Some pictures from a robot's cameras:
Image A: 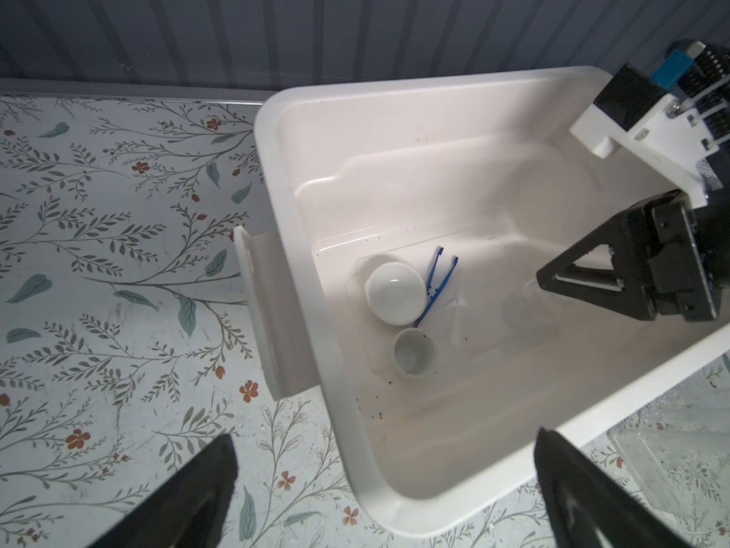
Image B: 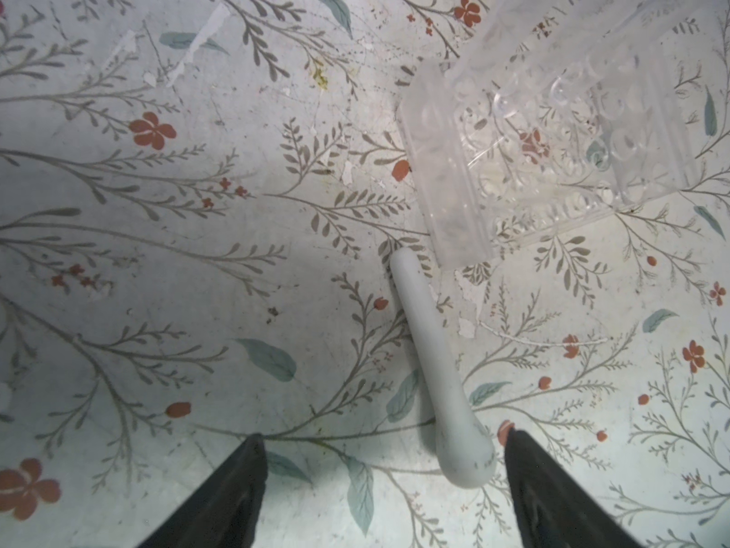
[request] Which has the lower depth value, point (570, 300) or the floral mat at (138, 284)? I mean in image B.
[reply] the floral mat at (138, 284)
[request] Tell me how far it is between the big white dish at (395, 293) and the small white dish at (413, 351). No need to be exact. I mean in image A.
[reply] 6 cm
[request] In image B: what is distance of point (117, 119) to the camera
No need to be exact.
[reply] 12 cm
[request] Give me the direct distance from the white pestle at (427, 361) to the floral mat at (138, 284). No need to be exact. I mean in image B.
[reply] 12 cm
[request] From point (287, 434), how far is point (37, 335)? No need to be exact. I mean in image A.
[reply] 23 cm
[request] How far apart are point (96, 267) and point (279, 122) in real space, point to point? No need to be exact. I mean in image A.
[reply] 25 cm
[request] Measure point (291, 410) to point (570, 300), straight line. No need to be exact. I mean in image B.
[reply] 15 cm
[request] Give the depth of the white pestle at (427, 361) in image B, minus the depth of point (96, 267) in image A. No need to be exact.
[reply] -18 cm
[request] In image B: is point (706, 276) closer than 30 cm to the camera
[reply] yep
